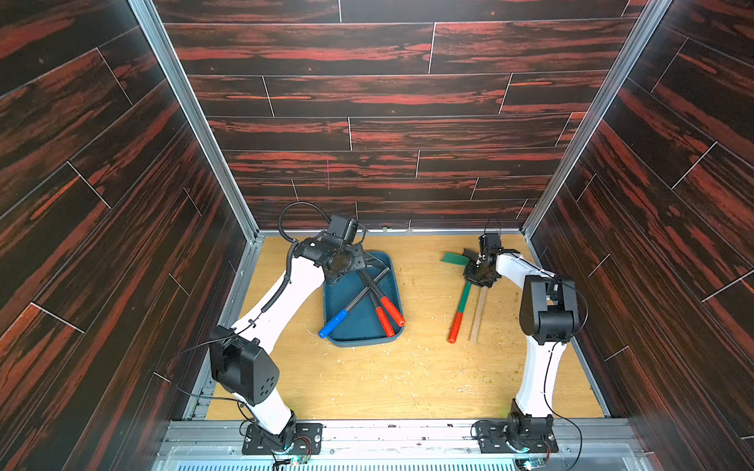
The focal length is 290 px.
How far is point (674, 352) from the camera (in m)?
0.645
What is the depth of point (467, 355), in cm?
89.9
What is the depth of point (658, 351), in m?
0.681
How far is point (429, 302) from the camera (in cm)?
101.6
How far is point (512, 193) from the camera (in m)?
1.108
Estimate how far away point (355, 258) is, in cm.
74.0
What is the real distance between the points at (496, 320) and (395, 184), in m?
0.594
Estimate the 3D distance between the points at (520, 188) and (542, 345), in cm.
70.4
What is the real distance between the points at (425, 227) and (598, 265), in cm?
62.6
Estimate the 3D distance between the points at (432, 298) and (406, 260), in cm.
19.6
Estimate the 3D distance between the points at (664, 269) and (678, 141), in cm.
28.5
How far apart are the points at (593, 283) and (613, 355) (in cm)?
21.1
